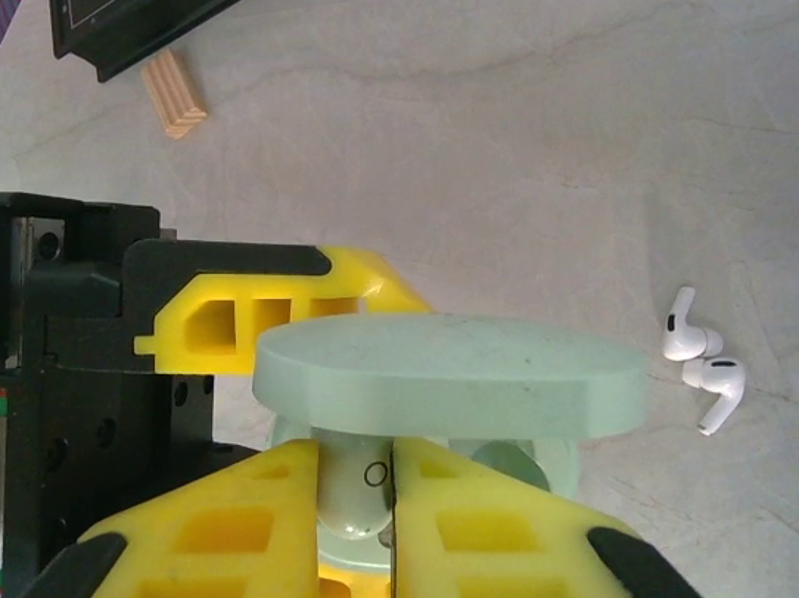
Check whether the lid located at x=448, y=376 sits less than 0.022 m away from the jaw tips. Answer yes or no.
No
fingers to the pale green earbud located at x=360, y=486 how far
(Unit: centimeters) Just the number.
0.7
